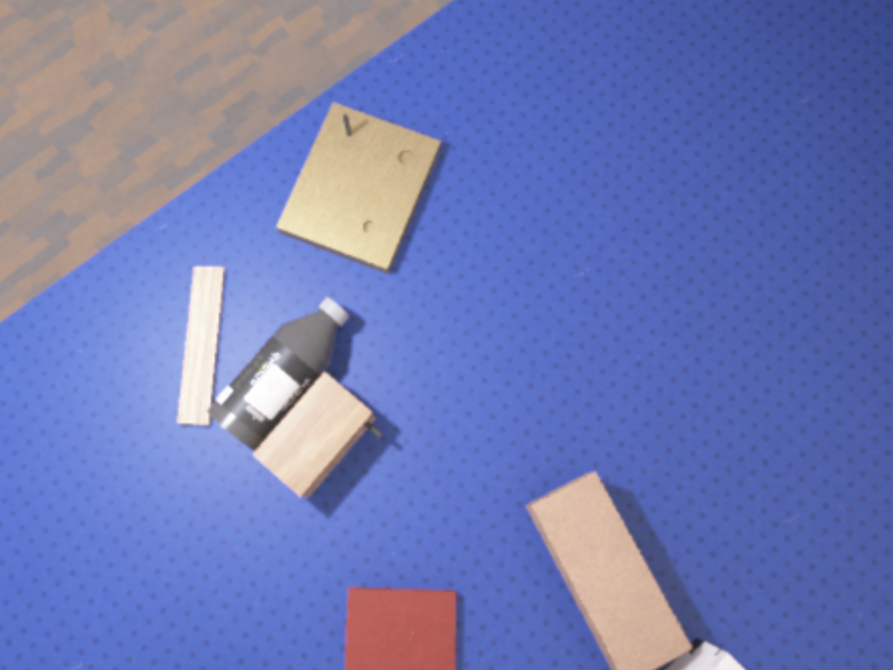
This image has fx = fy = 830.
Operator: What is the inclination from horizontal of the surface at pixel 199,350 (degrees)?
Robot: 0°.
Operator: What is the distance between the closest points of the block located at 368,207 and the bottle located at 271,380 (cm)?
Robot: 5.3 cm.
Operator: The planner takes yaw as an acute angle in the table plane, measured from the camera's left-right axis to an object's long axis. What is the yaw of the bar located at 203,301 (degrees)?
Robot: 88°.
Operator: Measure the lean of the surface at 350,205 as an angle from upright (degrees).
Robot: 90°.
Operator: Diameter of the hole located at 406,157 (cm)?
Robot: 1.7 cm.
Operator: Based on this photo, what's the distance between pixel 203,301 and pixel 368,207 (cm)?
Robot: 19.7 cm.
